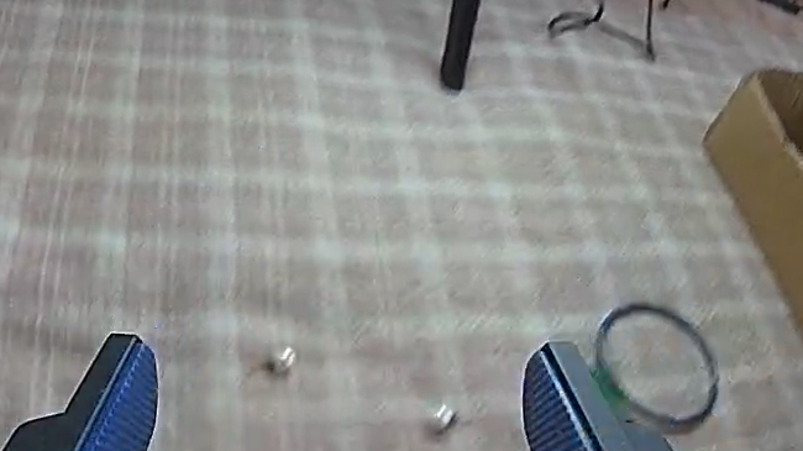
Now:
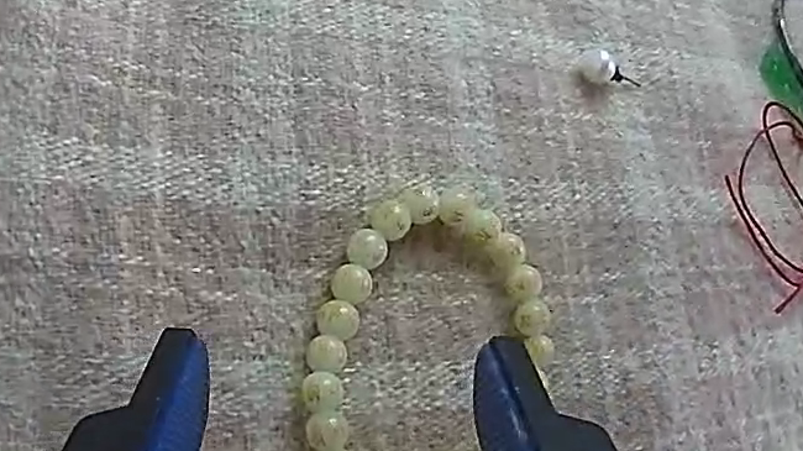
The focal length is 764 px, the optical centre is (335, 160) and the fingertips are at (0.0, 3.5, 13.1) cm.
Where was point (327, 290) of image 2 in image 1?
out of view
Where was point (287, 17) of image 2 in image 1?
[241, 414]
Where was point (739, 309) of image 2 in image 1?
out of view
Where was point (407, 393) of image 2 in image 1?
out of view
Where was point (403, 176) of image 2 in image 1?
out of view
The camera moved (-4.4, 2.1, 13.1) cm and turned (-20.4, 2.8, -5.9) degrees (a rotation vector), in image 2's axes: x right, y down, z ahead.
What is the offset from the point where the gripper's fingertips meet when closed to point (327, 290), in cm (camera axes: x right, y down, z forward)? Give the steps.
Same point in image 1: out of view, so can't triangulate
Depth by eye ≈ 14.3 cm
Right of the camera = (x - centre x) × depth / focal length = (327 - 335) × 14.3 / 764 = -0.1 cm
Down from the camera = (y - centre y) × depth / focal length = (290 - 160) × 14.3 / 764 = 2.4 cm
Offset = (right, down, depth) - fingertips = (-0.1, 2.4, 14.3) - (0.0, 3.5, 13.1) = (-0.1, -1.1, 1.2) cm
Between the fingers? maybe
